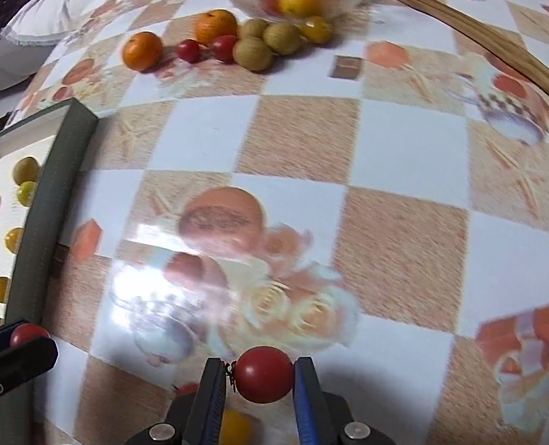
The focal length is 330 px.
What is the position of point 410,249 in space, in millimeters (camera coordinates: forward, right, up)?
(153, 66, -11)

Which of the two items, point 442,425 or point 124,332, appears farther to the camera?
point 124,332

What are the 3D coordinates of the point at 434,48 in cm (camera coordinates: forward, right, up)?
(20.0, 11.5, 13.2)

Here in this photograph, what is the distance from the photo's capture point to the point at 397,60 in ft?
0.66

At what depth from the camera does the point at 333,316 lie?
15.0cm

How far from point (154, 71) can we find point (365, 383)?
11.32 inches

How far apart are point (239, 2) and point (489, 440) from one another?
12.58 inches

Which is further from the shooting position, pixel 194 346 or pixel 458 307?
pixel 194 346

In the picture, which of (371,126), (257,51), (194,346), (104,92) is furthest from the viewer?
(104,92)

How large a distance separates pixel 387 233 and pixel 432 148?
0.195 ft

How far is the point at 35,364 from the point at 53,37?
4.725 ft

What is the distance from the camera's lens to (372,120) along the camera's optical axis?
0.610ft

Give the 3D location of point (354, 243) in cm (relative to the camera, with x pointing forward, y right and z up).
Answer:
(16.1, 4.0, -0.9)

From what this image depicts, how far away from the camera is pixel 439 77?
189 mm

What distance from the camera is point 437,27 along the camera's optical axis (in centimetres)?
20.8

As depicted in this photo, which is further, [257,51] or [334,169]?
[257,51]

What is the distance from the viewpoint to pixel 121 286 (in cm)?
18.6

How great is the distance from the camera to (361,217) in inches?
6.50

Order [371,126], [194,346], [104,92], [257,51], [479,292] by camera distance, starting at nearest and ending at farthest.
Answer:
[479,292] → [194,346] → [371,126] → [257,51] → [104,92]

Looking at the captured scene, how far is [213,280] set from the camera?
0.562 ft

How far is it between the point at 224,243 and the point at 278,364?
83mm

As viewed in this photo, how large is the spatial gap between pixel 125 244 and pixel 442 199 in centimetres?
18.7

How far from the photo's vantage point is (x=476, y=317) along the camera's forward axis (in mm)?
132
